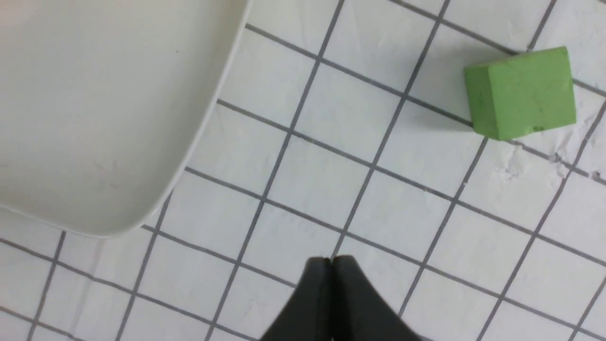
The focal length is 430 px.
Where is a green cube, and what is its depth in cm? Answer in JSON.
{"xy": [521, 95], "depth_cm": 18.8}
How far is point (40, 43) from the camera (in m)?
0.222
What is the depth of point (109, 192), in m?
0.231
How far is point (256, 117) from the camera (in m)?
0.229
